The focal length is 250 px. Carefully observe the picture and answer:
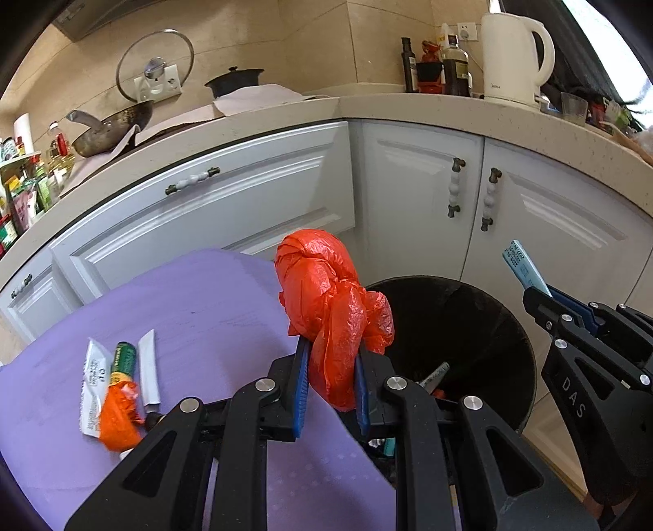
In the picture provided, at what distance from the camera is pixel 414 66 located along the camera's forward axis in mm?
585

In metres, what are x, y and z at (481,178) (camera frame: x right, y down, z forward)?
(0.267, -0.168, 0.358)

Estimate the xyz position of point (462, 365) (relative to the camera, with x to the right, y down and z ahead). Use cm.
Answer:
(20.9, 14.4, 33.6)

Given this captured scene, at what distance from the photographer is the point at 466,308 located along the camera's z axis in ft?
1.044

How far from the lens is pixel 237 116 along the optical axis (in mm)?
432

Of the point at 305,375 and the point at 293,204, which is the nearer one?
the point at 305,375

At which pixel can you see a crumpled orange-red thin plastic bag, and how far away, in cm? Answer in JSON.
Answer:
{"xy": [327, 302], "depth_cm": 10.2}

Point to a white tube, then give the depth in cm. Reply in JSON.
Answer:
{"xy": [147, 368], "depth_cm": 16.4}

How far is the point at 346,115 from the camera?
544 millimetres

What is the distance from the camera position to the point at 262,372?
0.556 ft

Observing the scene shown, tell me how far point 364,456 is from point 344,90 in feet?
2.927

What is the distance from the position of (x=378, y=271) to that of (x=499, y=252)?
1.435ft

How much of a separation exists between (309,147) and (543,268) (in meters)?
0.550

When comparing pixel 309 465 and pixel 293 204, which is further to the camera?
pixel 293 204

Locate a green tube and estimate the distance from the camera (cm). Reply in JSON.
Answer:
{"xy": [122, 360], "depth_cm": 15.9}

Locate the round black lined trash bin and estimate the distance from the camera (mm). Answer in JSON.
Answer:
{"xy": [490, 326], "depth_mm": 289}

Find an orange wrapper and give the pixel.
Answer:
(120, 416)

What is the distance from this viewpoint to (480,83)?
55.2 cm

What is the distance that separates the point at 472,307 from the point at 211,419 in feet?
1.131

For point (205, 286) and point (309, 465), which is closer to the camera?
point (309, 465)

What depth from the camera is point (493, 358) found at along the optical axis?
27.8 cm

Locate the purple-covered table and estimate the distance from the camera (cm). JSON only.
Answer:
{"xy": [195, 302], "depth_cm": 23.8}

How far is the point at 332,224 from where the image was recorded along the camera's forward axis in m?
0.689
